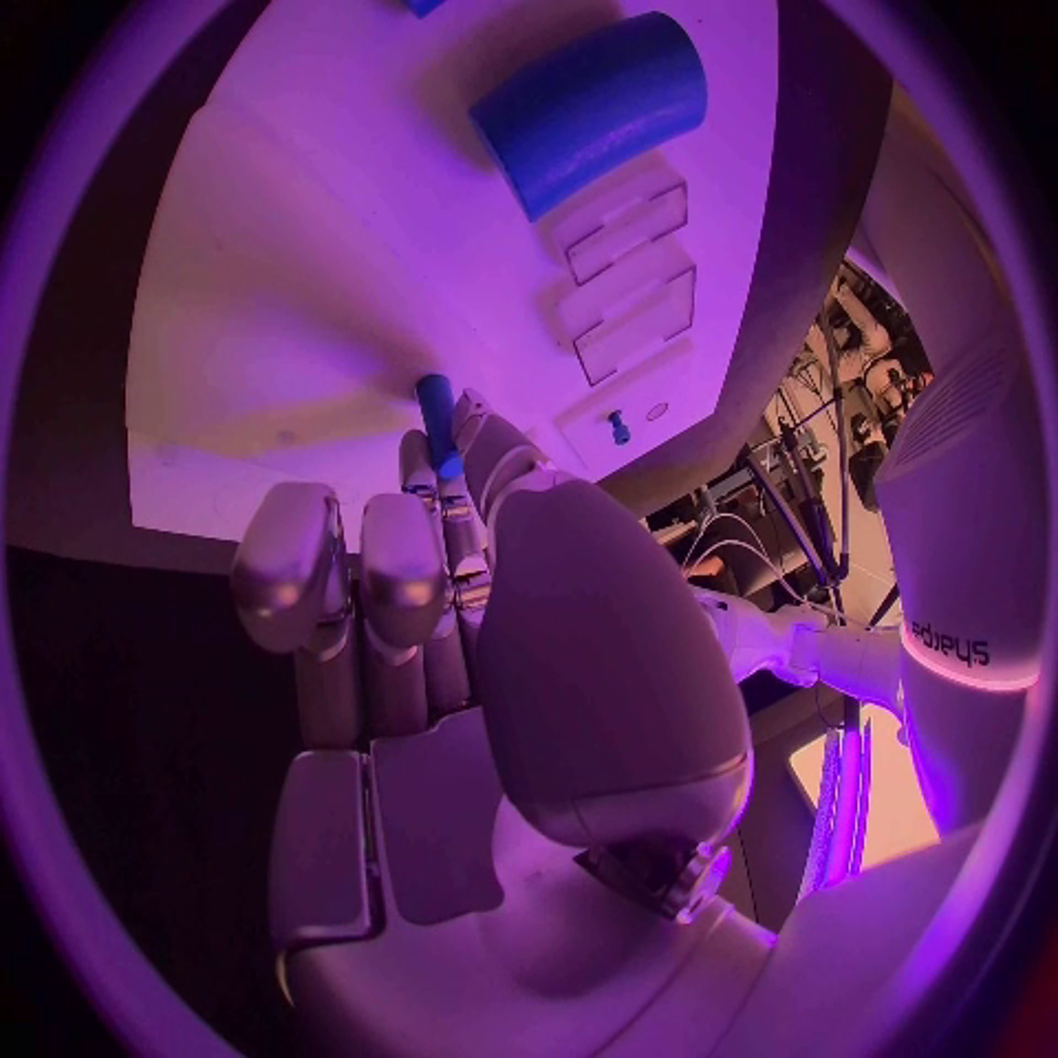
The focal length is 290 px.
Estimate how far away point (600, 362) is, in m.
0.145
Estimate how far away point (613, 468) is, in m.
0.337
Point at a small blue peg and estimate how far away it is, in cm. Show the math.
Position in the image: (439, 411)
Opposite edges: (429, 375), (451, 474)
Size in the image = sqrt((451 - 429)^2 + (474 - 375)^2) = 101 px
Physical size ≈ 4.3 cm
Depth = focal length * physical size / size in the image = 290 * 4.3 / 101 = 12.3 cm
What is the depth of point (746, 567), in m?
1.301
